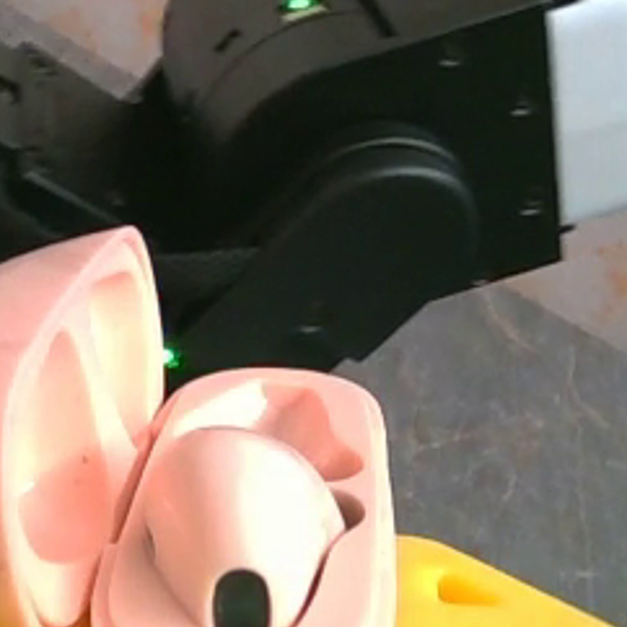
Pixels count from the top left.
If the camera pans steadily, which direction, right or left, makes the salmon-pink charging case located at column 19, row 405 drop out of view soonest?
[a] left [b] right
=> [b]
Should the camera pan right to bring the salmon-pink charging case located at column 19, row 405 to the centre of the shot?
[a] no [b] yes
=> [a]
